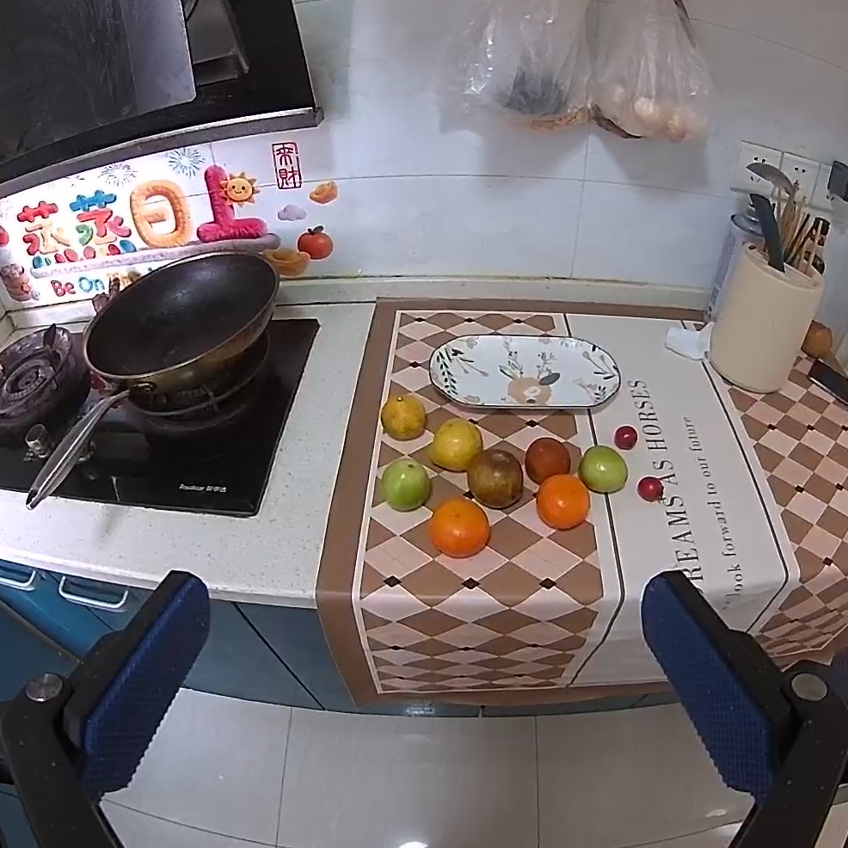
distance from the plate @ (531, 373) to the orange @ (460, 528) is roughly 30.8 cm
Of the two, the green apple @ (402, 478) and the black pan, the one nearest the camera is the green apple.
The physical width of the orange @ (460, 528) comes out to 6.3 cm.
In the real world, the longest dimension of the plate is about 28.1 cm.
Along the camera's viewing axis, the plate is 76.3 cm out.
